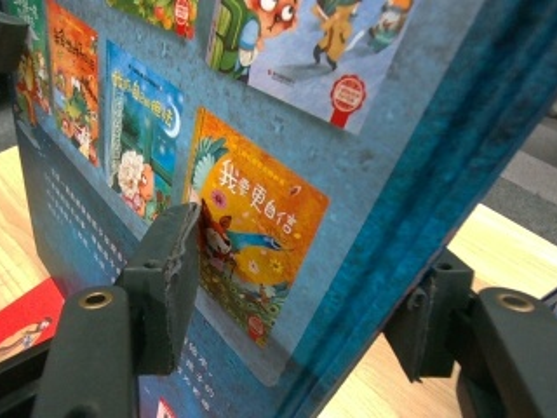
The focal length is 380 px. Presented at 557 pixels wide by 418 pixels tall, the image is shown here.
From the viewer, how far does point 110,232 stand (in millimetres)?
165

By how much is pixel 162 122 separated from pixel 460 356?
0.084m

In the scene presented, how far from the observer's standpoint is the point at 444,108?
5.2 cm

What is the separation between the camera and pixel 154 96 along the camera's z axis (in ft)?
0.311

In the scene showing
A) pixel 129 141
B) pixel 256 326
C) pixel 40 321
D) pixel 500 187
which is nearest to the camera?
pixel 256 326

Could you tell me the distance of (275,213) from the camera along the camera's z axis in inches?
3.02

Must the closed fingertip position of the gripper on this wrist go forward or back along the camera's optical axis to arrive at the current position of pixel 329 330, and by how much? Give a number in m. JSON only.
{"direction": "back", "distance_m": 0.037}

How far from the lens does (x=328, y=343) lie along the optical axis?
77 millimetres

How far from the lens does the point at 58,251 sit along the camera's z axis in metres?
0.238

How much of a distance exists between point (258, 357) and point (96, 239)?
0.125 meters

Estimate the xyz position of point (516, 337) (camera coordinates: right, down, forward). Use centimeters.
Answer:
(3.7, 2.0, 6.2)

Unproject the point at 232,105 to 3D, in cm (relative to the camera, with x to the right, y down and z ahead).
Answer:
(-1.0, -2.1, 7.7)

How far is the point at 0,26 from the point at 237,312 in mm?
147

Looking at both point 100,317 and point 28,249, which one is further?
point 28,249

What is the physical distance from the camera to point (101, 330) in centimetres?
5.6

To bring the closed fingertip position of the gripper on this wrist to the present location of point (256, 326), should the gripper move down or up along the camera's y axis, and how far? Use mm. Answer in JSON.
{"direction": "down", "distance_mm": 20}

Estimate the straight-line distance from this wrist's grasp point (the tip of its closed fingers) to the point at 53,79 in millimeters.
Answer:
128

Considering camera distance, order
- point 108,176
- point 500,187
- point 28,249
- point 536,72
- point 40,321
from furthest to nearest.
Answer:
point 500,187
point 28,249
point 40,321
point 108,176
point 536,72

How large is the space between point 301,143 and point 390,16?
0.078 feet

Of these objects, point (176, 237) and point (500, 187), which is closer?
point (176, 237)

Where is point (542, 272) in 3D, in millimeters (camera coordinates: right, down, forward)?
(233, 56, 354)

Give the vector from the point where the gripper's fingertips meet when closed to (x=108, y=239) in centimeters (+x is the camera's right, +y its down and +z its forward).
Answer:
(-7.8, 0.6, 5.6)

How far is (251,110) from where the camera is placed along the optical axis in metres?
0.074

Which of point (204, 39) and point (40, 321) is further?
point (40, 321)

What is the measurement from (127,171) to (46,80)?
0.080 m

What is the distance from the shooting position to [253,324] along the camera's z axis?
9.1 cm

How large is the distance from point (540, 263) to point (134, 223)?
368 millimetres
